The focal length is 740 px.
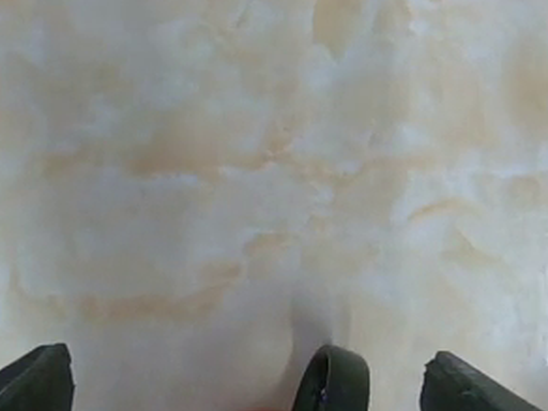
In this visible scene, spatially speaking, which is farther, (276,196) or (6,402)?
(276,196)

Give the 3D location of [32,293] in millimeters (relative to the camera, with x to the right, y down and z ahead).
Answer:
(-84, 31, 249)

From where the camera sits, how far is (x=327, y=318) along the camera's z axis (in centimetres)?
25.3

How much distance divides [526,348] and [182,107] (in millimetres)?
144

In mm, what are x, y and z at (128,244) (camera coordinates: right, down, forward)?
(-50, 14, 249)

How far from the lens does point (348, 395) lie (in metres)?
0.190

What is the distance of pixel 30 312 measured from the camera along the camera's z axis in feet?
0.817

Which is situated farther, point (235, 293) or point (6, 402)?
point (235, 293)

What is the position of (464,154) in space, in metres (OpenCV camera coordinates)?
(0.063, -0.016, 0.251)

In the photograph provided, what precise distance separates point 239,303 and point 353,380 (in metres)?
0.068

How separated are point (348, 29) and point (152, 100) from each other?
6.8 cm

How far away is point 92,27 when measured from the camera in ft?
0.798

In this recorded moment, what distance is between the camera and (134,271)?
249 millimetres

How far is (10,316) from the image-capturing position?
0.816 feet

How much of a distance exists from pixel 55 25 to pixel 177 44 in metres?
0.040

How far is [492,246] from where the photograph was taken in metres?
0.254

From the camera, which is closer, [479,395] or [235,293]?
[479,395]

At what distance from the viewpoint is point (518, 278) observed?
255mm

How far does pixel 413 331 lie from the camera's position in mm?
255

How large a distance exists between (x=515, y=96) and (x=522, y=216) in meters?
0.040

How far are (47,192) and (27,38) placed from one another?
0.166 ft
